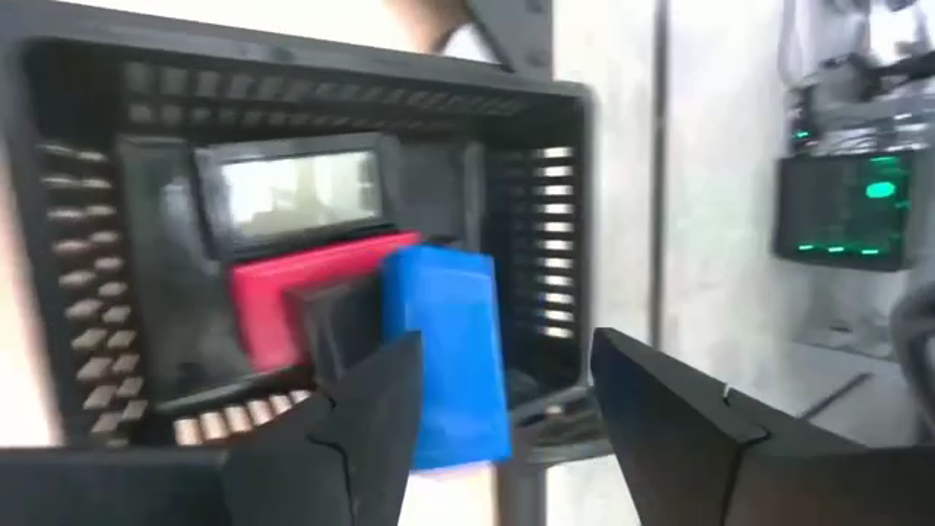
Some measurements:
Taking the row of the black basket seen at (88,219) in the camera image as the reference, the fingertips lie below it.
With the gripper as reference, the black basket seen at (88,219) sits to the left.
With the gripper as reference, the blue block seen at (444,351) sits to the left.
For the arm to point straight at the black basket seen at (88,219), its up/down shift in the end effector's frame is 2.8 cm up.
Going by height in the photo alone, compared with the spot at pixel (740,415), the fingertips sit higher.
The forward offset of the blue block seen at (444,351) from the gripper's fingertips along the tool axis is 2.1 cm.
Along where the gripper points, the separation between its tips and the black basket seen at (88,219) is 1.0 cm.
